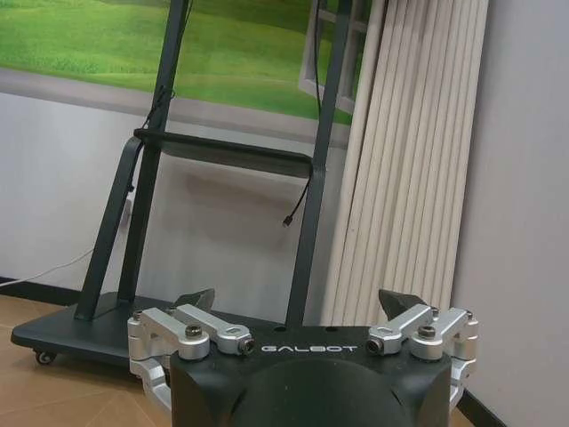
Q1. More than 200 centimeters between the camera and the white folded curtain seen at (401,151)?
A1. no

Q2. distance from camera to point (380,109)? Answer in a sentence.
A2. Point (380,109) appears at a camera distance of 105.2 centimeters.

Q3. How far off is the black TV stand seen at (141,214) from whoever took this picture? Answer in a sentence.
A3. The black TV stand seen at (141,214) has a depth from the camera of 107.3 centimeters.

